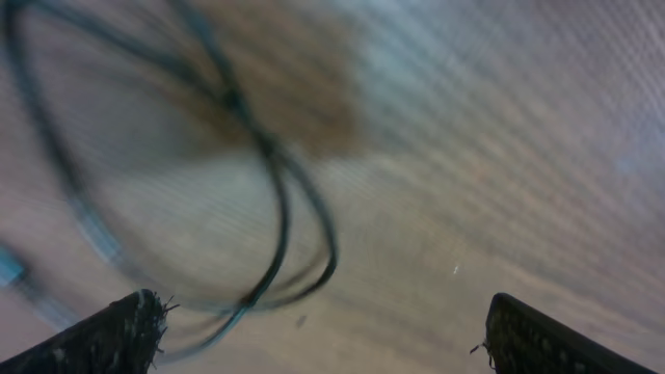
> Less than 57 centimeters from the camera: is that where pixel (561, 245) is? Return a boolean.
True
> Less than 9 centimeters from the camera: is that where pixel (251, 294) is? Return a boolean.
False
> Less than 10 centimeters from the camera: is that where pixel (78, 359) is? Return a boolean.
True
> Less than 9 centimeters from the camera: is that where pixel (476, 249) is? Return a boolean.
False
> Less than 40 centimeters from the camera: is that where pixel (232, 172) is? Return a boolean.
True
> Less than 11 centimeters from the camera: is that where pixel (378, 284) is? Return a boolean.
False
